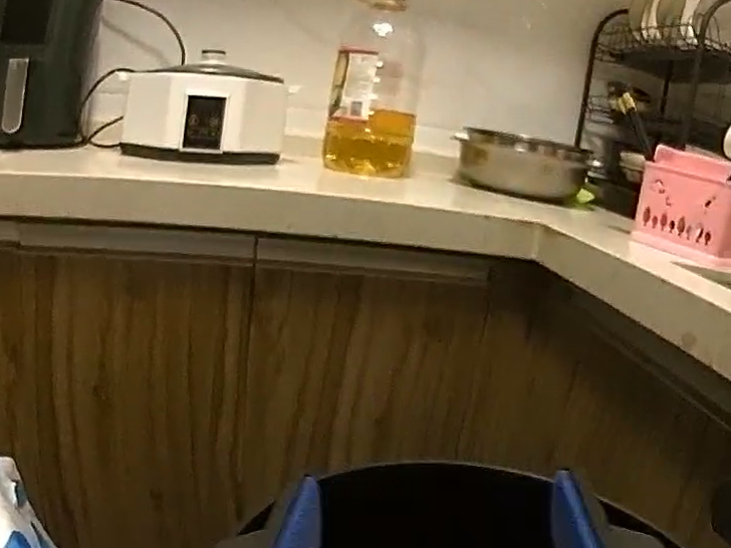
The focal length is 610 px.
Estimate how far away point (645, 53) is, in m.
1.133
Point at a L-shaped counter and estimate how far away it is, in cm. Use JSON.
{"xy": [245, 189], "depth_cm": 63.2}
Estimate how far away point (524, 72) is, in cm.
123.5
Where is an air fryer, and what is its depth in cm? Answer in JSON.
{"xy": [29, 63], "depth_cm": 73.2}
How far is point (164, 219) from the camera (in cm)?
61.7
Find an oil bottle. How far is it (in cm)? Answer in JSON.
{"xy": [373, 88], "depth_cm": 95.0}
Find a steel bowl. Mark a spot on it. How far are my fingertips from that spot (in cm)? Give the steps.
Where the fingertips would meet: at (437, 494), depth ≈ 13.1 cm
Steel bowl: at (521, 164), depth ≈ 105.8 cm
Ahead = object depth − fingertip depth = 105.8 − 13.1 = 92.7 cm
Right of the fingertips ≈ 14.9 cm
Down from the fingertips ≈ -33.9 cm
Distance = √(ahead² + right² + down²) = √(92.7² + 14.9² + (-33.9)²) = 99.8 cm
